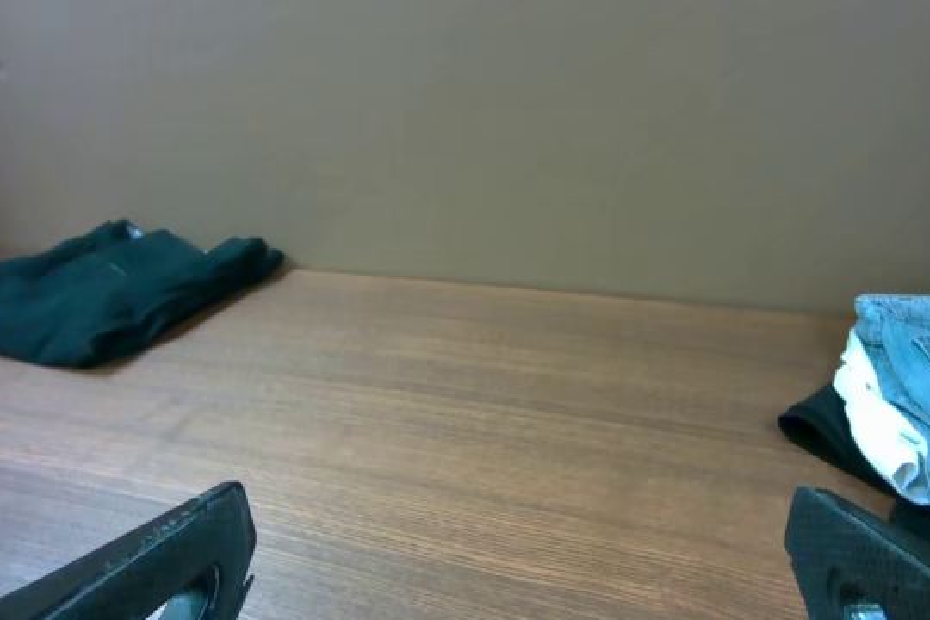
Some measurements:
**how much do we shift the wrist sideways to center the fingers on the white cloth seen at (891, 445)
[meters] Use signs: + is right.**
+0.231

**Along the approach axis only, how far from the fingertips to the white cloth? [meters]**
0.220

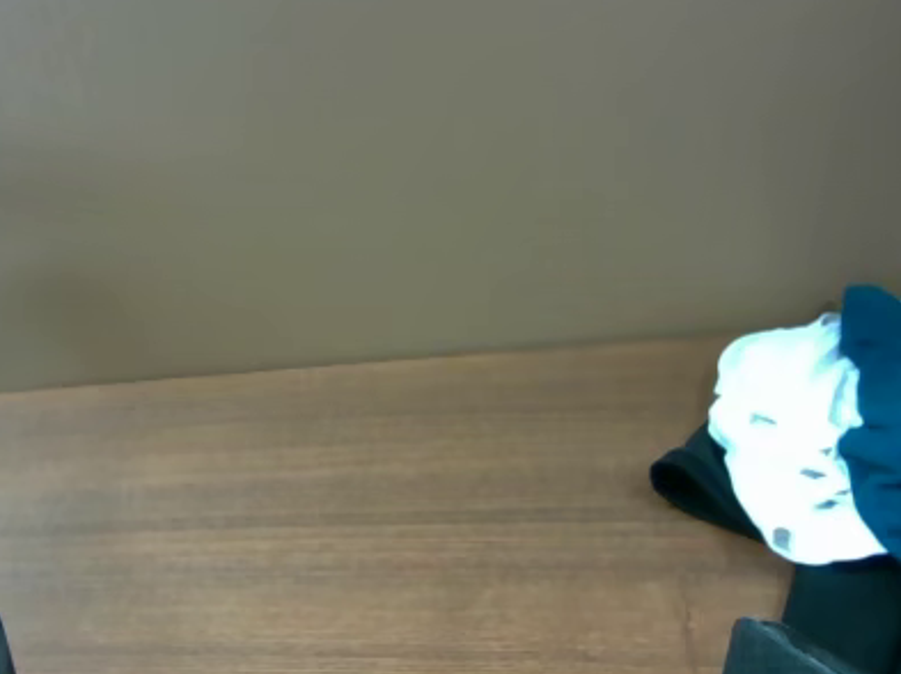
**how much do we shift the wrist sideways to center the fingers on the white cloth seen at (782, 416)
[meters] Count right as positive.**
+0.228

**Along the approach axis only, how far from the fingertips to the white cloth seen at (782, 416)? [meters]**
0.311

